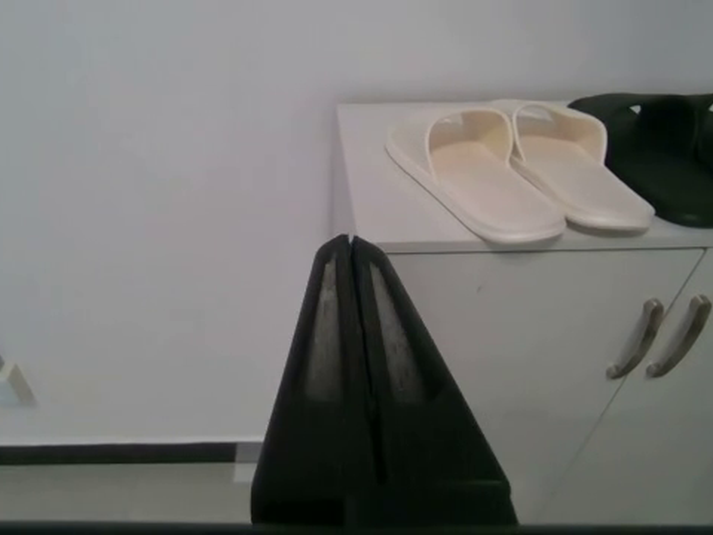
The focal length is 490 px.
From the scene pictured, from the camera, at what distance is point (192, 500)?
79.8 cm

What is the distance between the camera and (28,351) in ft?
2.105

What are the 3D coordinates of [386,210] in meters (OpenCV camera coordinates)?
(0.019, -0.038, 0.322)

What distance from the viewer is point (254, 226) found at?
563 millimetres

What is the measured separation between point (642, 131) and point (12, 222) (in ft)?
2.099

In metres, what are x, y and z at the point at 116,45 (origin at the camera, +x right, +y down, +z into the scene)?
(-0.224, -0.207, 0.429)

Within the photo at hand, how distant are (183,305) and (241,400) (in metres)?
0.216

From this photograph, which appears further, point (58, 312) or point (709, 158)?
point (58, 312)

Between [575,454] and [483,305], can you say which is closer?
[483,305]

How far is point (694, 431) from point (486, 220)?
34.3 centimetres

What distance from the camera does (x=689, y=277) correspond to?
347mm

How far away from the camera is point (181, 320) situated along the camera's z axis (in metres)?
0.638

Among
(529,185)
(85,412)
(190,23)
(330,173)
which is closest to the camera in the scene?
(529,185)

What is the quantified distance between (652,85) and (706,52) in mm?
54

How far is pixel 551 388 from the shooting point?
16.00 inches

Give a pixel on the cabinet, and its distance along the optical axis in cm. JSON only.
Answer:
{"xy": [507, 342], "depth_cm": 36.2}

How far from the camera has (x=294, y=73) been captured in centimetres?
46.9

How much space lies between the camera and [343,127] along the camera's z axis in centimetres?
43.3
